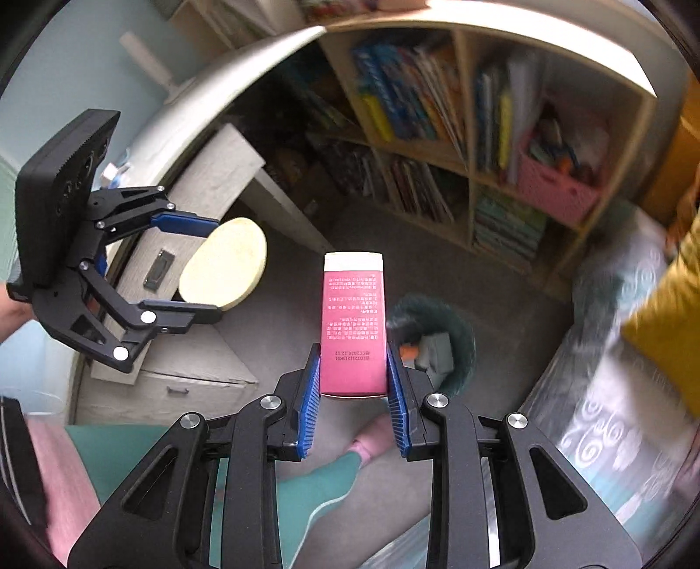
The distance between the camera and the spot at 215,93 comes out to 12.3 inches.
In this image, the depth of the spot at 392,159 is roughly 28.5 inches.
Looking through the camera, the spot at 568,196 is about 14.3 inches away.
